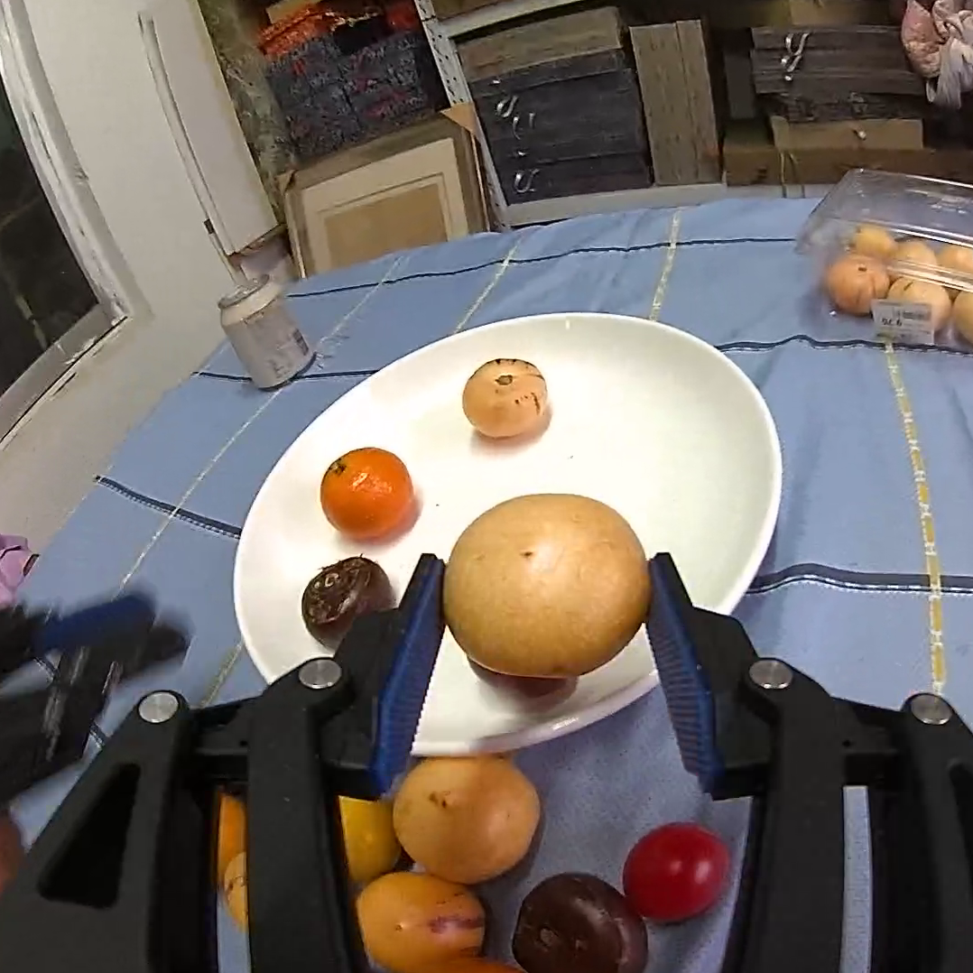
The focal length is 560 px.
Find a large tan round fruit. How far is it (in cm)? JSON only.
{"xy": [548, 583], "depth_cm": 10.0}
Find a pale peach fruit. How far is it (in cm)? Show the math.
Position in the image: (507, 400)
Opposite edges: (460, 400), (549, 400)
Apparent size = 549 - 460 = 89 px
Real size ≈ 4.6 cm
Depth = focal length · real size / apparent size = 560 · 4.6 / 89 = 28.9 cm
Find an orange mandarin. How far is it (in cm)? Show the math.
Position in the image: (365, 493)
Opposite edges: (335, 461), (399, 525)
Apparent size = √((399 - 335)² + (525 - 461)²) = 91 px
Real size ≈ 4.4 cm
Depth = focal length · real size / apparent size = 560 · 4.4 / 91 = 27.1 cm
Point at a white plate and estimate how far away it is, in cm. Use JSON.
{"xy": [679, 416], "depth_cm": 26.6}
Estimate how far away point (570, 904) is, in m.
0.11
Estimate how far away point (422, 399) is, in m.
0.33
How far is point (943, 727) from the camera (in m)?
0.05
